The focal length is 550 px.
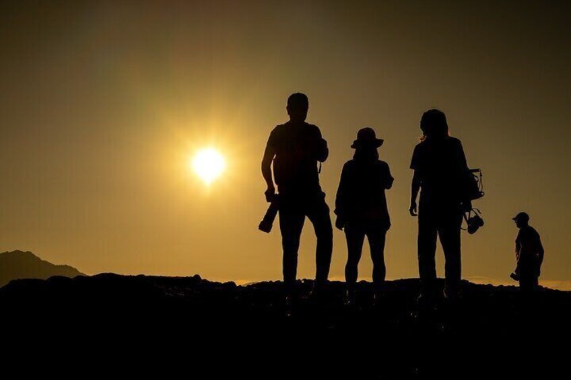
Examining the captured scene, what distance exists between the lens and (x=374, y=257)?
891cm

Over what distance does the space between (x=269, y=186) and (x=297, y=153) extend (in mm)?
622

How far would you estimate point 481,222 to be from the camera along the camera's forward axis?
817cm

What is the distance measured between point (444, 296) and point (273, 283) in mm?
6988

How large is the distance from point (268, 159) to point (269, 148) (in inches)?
6.2

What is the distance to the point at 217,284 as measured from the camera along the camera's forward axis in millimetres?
11352

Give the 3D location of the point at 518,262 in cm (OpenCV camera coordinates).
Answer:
(586, 183, 1384)

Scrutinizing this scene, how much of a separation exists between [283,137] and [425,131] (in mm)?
2050

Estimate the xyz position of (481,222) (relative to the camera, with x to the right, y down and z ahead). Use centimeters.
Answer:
(291, 49, 817)

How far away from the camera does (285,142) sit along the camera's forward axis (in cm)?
786

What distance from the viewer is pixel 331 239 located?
7945 millimetres

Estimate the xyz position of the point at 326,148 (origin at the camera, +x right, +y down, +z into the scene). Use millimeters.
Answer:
(587, -592, 7922)

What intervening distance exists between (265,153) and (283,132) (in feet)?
1.32

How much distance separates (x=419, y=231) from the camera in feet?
26.2

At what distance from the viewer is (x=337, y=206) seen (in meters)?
9.04

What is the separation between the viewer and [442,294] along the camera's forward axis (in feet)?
30.6

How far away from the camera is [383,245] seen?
8.91 metres
